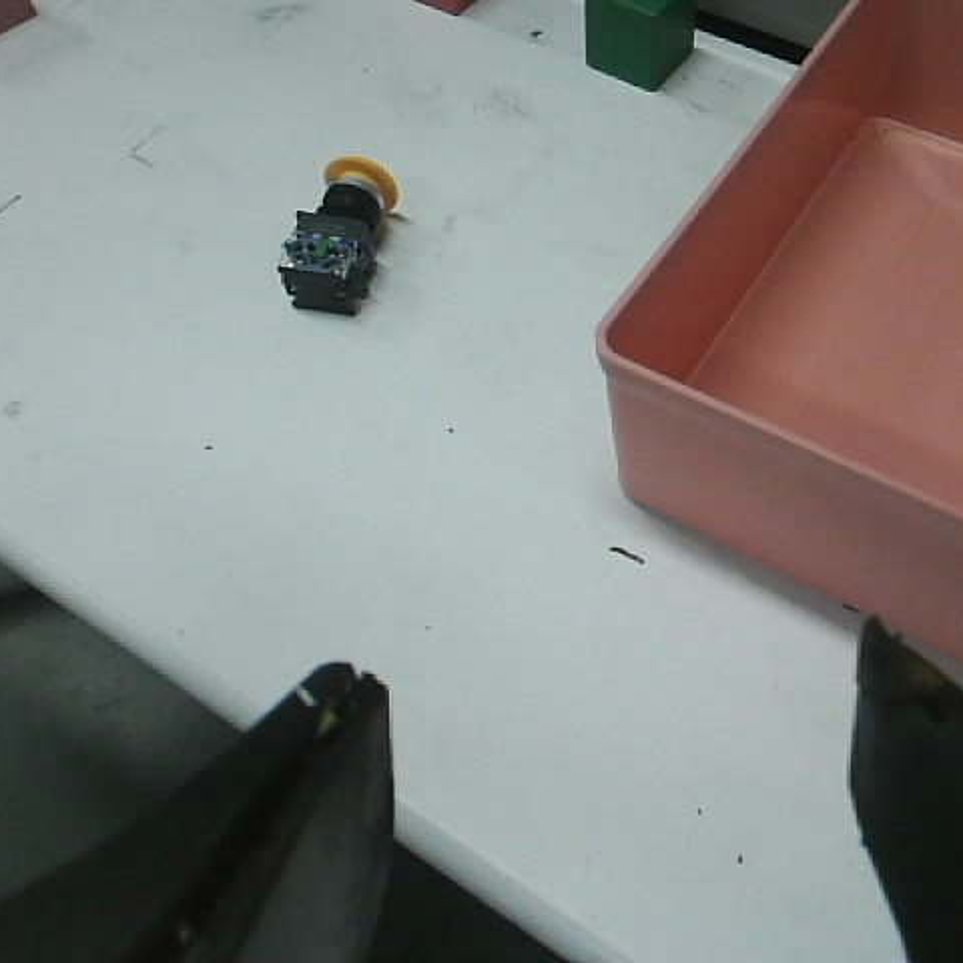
Is the straight-line distance from the robot's fingertips to the pink bin at pixel (925,362) at most 0.6 m? (yes/no)
Yes.
The pink bin at pixel (925,362) stays put; if you carried the yellow cap at pixel (342,169) there, would you move it right or left across the image?
Right.
With the pink bin at pixel (925,362) as the fixed target, is the yellow cap at pixel (342,169) moved down or up in the image?
Down.
